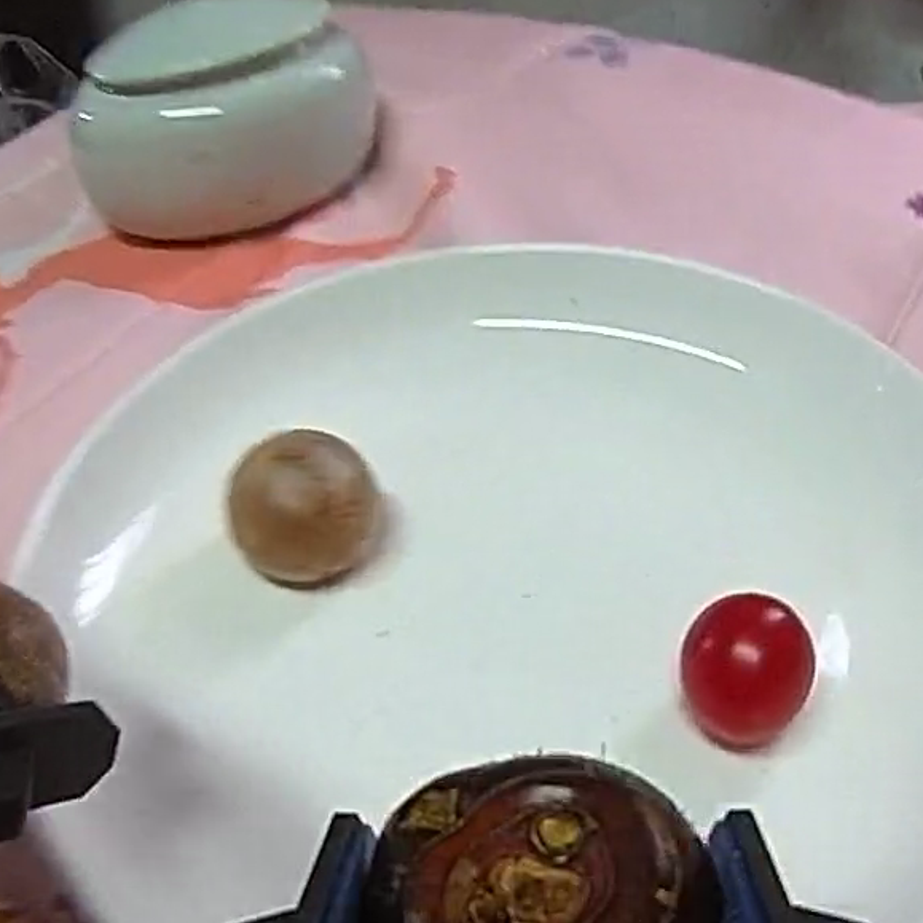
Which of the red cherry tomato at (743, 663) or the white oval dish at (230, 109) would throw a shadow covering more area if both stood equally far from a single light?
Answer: The white oval dish.
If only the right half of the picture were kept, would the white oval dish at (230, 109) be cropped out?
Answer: Yes.
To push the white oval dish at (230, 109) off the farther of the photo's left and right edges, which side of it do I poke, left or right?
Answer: Left.
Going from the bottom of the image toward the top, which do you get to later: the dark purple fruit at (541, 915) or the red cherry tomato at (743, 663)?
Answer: The red cherry tomato.
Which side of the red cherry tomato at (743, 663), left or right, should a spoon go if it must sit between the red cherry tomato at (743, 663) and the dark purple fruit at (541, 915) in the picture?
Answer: Left.
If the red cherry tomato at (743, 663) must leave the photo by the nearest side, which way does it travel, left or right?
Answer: Right.
